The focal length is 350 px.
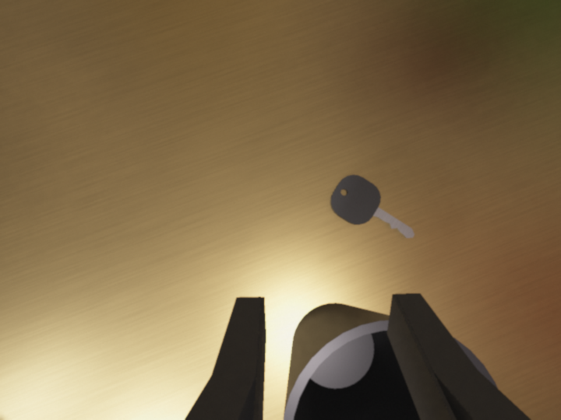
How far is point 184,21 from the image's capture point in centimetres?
21.3

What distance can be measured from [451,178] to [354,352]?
118mm

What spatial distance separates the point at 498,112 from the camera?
0.217 m

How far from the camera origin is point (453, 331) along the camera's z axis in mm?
202

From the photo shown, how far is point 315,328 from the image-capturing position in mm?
140

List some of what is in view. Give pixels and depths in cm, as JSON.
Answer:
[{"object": "key", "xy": [362, 204], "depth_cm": 20.4}, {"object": "cup", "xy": [350, 369], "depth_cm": 19.4}]

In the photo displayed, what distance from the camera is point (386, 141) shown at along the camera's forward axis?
0.212m

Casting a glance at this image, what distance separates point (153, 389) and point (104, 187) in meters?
0.116

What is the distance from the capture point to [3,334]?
0.628ft

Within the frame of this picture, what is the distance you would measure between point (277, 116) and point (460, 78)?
11.7 centimetres

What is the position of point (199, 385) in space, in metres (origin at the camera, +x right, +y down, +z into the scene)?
(-0.045, 0.097, 0.193)

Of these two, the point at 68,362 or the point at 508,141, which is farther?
the point at 508,141

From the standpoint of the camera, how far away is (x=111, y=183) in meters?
0.202

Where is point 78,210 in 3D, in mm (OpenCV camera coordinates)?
(-115, 0, 200)

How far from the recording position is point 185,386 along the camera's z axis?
19.3cm

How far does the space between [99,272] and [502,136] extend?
0.252 metres
